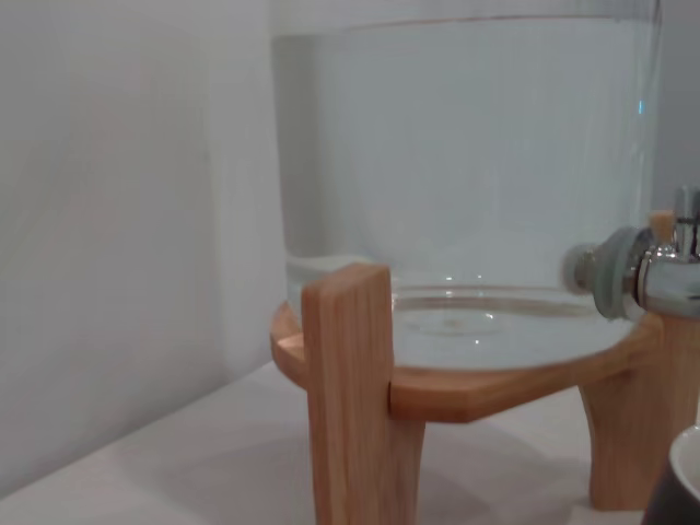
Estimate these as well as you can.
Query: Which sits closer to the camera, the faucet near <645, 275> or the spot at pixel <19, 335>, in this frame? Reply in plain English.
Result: The faucet near <645, 275> and the spot at pixel <19, 335> differ in depth, and the closer of them is the faucet near <645, 275>.
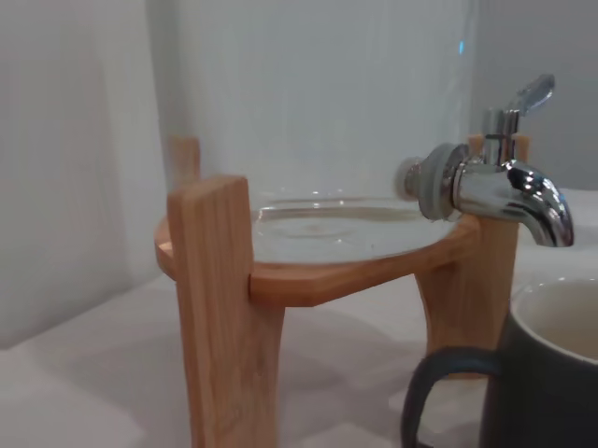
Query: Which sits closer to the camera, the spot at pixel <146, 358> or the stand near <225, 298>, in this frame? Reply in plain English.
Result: The spot at pixel <146, 358> and the stand near <225, 298> differ in depth, and the closer of them is the stand near <225, 298>.
